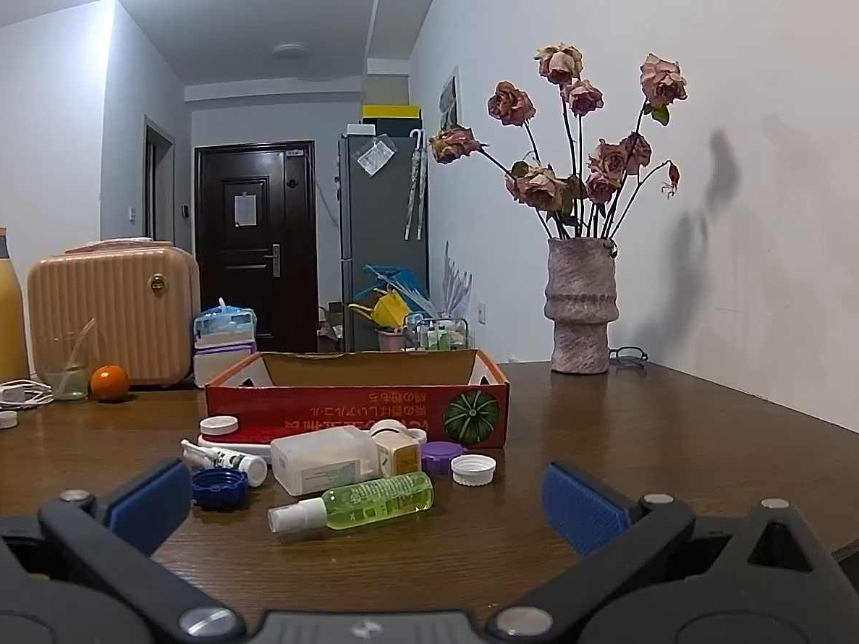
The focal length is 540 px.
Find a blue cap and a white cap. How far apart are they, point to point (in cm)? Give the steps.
Blue cap: at (219, 486), depth ≈ 42.3 cm
White cap: at (474, 470), depth ≈ 45.8 cm
Difference across the image ≈ 21.6 cm
Depth difference = 45.8 - 42.3 = 3.5 cm
Straight-line distance = √(difference across the image² + depth difference²) = √(21.6² + 3.5²) = 21.9 cm
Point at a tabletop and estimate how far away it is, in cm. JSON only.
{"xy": [621, 452], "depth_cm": 51.6}
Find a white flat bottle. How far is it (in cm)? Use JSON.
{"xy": [324, 459], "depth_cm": 45.2}
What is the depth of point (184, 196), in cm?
461.3
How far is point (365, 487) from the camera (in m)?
0.40
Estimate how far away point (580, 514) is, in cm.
11.0
